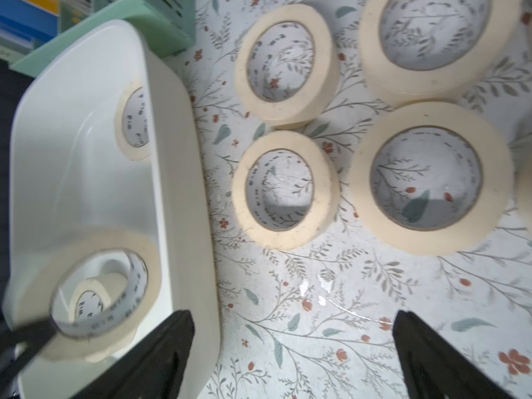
Depth to the roll @ 441,68, please.
=> 18.2 cm
If I wanted my jaws lined up with the roll @ 441,68, how far would I slide sideways?
=> 11.8 cm to the right
How far should the fingers shift up or down, in the wrist frame, to be in line with the roll @ 441,68?
=> 9.3 cm up
